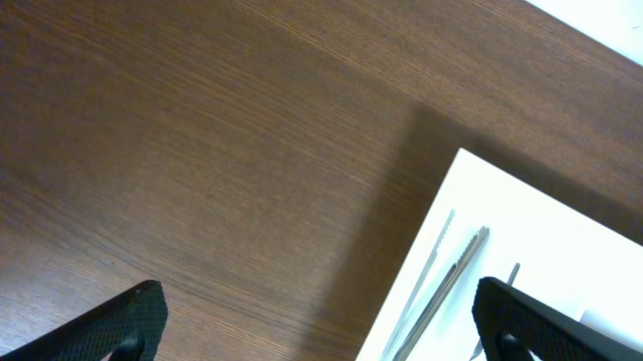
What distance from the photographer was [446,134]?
0.34 m

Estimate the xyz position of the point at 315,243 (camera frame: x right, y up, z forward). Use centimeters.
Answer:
(-0.7, -6.1, 32.3)

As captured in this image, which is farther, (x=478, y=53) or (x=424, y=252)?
(x=478, y=53)

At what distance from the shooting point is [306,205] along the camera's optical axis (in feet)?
1.06

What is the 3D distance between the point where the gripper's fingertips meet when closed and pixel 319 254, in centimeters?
23.2

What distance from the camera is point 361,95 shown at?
1.070 ft

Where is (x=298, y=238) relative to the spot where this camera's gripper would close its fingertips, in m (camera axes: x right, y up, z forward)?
(-0.023, -0.022, 0.226)

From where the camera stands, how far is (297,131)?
320 millimetres

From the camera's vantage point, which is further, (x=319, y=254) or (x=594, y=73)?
(x=594, y=73)

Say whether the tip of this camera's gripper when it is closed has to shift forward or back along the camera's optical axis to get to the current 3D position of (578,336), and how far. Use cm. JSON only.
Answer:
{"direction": "back", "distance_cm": 3.4}

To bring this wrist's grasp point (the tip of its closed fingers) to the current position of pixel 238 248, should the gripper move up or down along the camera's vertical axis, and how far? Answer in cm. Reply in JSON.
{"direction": "down", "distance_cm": 3.1}

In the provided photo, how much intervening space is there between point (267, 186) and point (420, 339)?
221mm

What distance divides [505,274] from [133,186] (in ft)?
1.26

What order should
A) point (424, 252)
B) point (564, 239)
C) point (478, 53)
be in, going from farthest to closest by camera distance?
point (478, 53), point (564, 239), point (424, 252)

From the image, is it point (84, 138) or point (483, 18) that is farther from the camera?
point (483, 18)

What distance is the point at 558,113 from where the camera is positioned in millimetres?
350

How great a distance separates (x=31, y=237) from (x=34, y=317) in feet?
0.24

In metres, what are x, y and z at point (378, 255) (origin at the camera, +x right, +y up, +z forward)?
(0.056, -0.075, 0.330)

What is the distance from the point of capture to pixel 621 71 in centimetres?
35.7

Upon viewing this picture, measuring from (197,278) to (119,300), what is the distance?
25.2cm

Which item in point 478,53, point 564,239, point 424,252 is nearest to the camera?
point 424,252

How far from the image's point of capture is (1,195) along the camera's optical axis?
0.29 m

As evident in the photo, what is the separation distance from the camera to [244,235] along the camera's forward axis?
1.035 feet

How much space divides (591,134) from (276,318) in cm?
39.0

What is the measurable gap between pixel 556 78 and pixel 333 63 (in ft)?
0.80

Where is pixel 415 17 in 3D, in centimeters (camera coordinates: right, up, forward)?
(9.4, 16.8, 33.1)

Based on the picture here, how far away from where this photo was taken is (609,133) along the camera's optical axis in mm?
357
